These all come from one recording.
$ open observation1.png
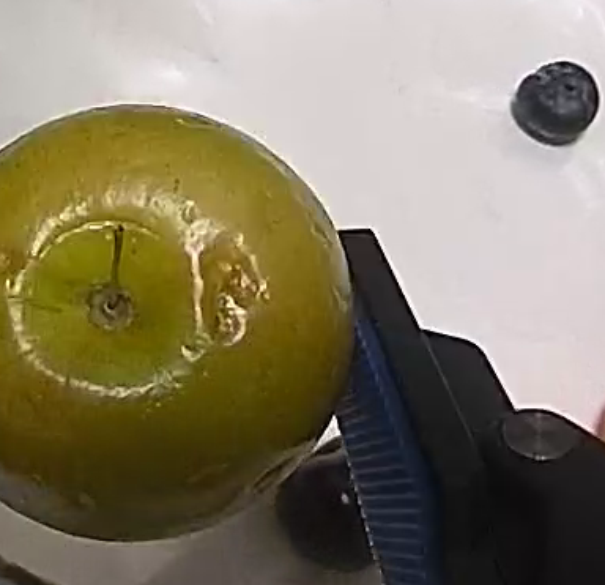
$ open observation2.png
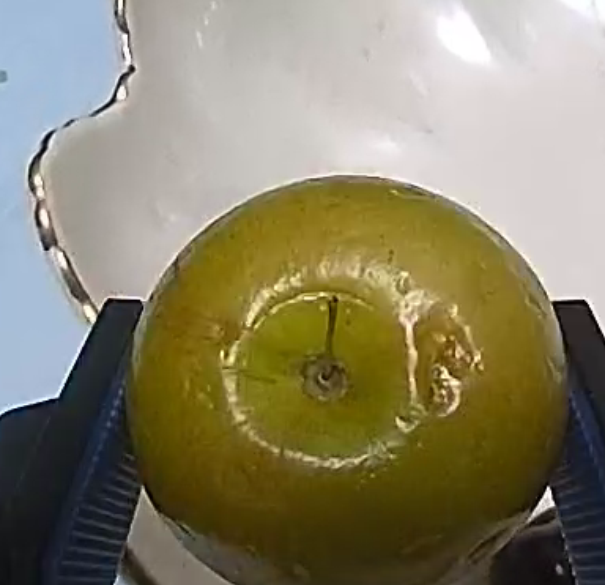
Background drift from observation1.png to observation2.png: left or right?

Right.

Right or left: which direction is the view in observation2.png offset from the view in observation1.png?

Left.

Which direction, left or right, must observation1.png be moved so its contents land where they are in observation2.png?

Right.

